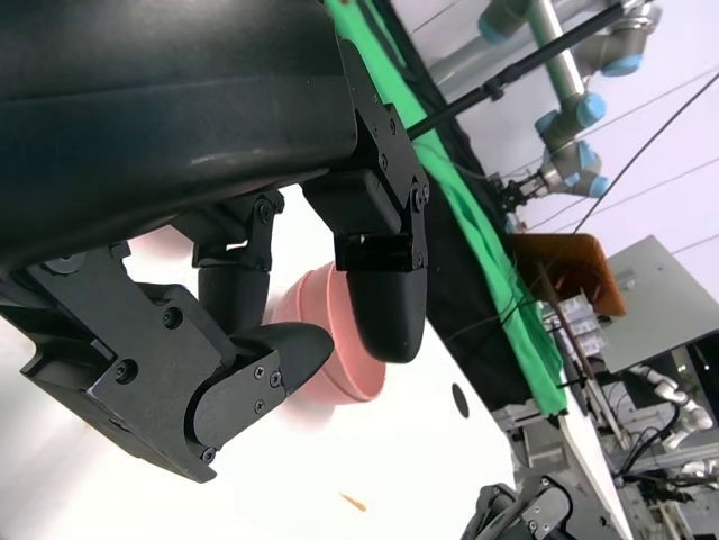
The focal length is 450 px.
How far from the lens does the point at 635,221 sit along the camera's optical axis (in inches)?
83.48

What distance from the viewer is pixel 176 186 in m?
0.066

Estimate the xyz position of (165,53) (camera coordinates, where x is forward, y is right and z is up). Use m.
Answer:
(0.061, -0.028, 0.030)

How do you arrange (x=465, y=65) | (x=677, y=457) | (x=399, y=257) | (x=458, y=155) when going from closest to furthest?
(x=399, y=257), (x=458, y=155), (x=465, y=65), (x=677, y=457)

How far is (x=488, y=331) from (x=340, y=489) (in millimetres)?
724

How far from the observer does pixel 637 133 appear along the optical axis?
1.937 m

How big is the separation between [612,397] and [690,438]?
44.6 centimetres

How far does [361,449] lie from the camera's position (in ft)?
1.382

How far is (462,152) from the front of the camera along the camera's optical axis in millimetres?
1222

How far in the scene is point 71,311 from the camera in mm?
69

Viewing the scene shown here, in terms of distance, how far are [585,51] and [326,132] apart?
1792mm

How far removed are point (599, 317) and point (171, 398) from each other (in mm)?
1597

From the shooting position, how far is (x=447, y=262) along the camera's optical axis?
0.968m

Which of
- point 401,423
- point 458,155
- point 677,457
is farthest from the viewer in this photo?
point 677,457

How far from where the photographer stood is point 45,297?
0.225ft

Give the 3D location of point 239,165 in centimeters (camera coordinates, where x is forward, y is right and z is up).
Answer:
(7.3, -2.1, 1.7)

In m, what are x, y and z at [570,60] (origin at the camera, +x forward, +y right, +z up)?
(1.141, 0.528, 0.542)

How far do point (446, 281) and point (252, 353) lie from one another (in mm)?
903

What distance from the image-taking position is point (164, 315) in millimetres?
85

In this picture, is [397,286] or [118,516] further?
[118,516]

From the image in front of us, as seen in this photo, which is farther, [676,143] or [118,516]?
[676,143]

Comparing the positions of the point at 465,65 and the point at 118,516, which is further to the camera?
the point at 465,65

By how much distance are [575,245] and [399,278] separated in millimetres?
1118
